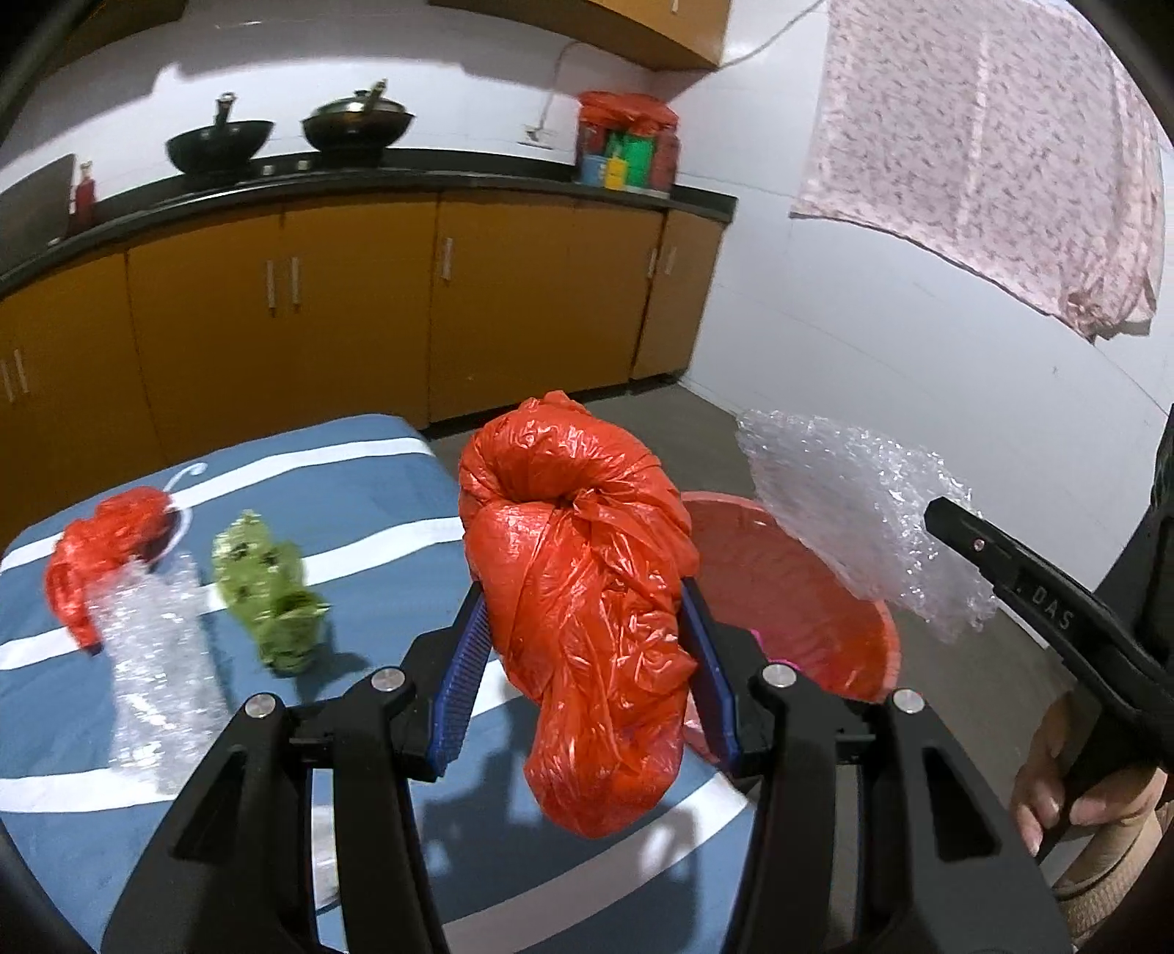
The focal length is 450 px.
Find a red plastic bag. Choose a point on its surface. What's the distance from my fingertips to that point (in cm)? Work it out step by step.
Where the fingertips would meet: at (585, 595), depth ≈ 13.1 cm
Red plastic bag: at (580, 551), depth ≈ 10.5 cm
Ahead = object depth − fingertip depth = 10.5 − 13.1 = -2.6 cm
Right of the fingertips ≈ -0.1 cm
Down from the fingertips ≈ -1.7 cm
Straight-line distance = √(ahead² + right² + down²) = √((-2.6)² + (-0.1)² + (-1.7)²) = 3.1 cm
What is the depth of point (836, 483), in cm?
21.3
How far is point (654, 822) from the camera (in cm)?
18.2
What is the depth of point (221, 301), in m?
0.665
